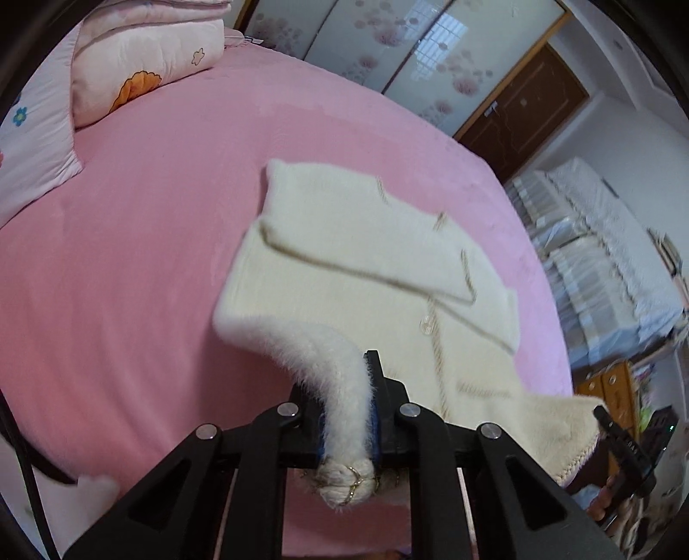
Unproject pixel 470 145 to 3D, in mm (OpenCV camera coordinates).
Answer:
(1419, -1615, 2362)

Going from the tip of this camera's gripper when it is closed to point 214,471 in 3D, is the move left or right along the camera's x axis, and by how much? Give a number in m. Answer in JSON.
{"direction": "left", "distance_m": 0.034}

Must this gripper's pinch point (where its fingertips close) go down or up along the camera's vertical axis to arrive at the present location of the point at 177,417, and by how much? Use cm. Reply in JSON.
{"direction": "down", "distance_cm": 8.1}

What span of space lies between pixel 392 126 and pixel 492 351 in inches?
34.24

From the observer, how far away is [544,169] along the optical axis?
2035mm

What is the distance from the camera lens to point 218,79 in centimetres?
56.0

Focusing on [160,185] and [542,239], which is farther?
[542,239]

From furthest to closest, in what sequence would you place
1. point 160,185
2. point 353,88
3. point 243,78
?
1. point 353,88
2. point 243,78
3. point 160,185

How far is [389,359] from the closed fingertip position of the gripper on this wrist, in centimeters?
21.0

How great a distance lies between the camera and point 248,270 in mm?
300

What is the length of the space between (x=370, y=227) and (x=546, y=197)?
1.797m

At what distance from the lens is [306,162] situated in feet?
1.568

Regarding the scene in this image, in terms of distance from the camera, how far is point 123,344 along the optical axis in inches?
7.64

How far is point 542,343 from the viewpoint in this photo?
1.863 ft

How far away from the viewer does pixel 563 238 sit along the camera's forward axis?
3.882ft

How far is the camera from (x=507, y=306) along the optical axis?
0.538 meters

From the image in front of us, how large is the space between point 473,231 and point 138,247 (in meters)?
0.745

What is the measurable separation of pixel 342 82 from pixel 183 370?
4.508 ft

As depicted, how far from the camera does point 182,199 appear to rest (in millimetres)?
308

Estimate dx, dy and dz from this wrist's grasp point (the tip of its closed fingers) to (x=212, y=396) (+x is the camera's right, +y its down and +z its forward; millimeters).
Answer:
(-123, 64, 86)

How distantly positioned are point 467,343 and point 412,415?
39.0cm

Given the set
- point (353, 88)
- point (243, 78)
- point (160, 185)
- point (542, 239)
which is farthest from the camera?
point (542, 239)

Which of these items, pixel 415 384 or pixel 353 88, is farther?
pixel 353 88

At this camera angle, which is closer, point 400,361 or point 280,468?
point 280,468

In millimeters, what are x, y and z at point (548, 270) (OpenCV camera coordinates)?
(1203, -123, 1205)

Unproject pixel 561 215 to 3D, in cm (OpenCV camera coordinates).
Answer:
(142.6, -49.9, 123.1)

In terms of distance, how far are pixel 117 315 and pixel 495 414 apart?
1.782 ft
